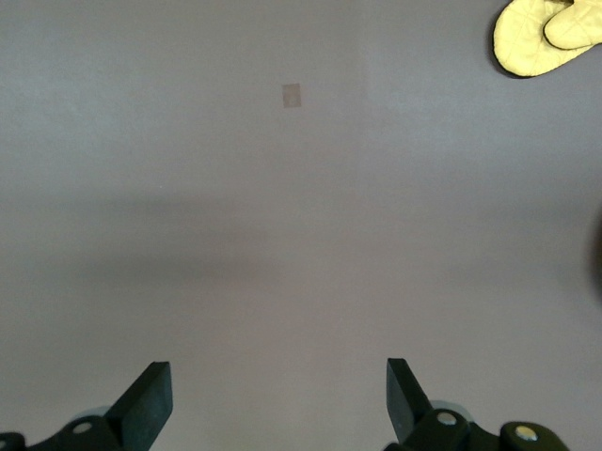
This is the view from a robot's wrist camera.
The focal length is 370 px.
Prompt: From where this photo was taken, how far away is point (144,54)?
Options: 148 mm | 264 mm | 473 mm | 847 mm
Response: 473 mm

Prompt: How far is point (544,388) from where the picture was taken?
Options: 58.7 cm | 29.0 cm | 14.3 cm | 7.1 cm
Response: 58.7 cm

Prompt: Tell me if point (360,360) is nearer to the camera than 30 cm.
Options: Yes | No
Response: No

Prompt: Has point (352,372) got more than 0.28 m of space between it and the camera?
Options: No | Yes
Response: Yes

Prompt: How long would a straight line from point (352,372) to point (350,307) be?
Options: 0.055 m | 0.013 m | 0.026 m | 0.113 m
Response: 0.113 m

